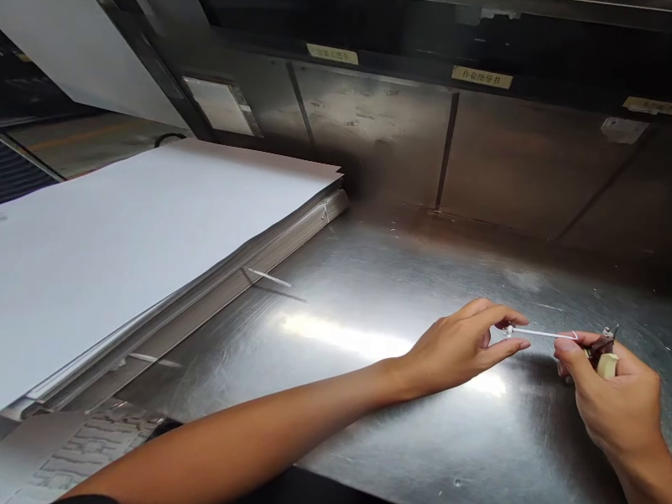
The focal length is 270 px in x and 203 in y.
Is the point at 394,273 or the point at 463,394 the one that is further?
the point at 394,273

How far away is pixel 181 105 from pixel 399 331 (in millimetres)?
696

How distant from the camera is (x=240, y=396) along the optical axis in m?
0.340

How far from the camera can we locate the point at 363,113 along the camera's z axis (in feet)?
1.458

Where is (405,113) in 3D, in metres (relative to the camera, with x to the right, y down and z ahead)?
(0.104, -0.276, 0.404)

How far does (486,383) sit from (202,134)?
82.0 centimetres

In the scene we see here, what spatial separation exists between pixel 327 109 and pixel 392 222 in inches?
10.14

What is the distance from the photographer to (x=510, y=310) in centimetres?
23.3

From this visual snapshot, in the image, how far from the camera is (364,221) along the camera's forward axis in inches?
21.68

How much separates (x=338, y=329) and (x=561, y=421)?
307mm

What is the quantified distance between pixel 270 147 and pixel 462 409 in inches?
26.88

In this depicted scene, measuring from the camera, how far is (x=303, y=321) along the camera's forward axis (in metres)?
0.395

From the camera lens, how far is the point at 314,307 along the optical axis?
40.8cm

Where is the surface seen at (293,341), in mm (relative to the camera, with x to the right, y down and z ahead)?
(-50, 153, 374)

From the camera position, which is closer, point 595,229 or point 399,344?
point 399,344

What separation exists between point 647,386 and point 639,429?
0.147ft

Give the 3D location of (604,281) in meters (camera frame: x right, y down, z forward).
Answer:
(0.452, 0.066, 0.335)

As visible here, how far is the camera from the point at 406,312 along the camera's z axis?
1.202ft

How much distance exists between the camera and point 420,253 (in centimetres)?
45.4

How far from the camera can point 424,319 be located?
13.86 inches

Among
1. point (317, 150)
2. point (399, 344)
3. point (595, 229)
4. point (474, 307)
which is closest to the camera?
point (474, 307)

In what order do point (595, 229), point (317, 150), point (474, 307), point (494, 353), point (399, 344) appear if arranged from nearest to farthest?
point (494, 353), point (474, 307), point (399, 344), point (595, 229), point (317, 150)
